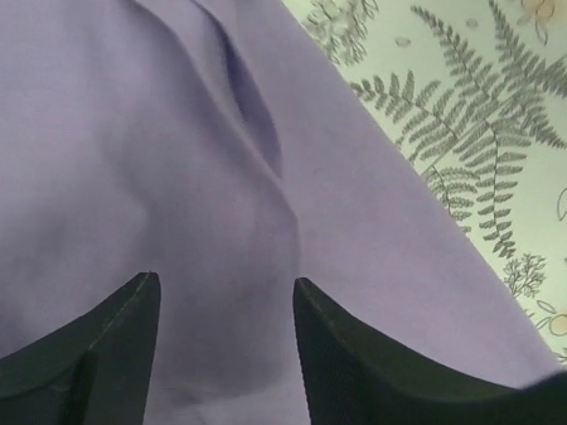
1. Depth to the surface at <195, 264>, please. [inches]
6.6
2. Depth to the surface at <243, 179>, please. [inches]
6.6
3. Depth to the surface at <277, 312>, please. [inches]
7.0
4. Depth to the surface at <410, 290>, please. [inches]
7.6
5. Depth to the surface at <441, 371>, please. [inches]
3.2
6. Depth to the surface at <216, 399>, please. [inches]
7.0
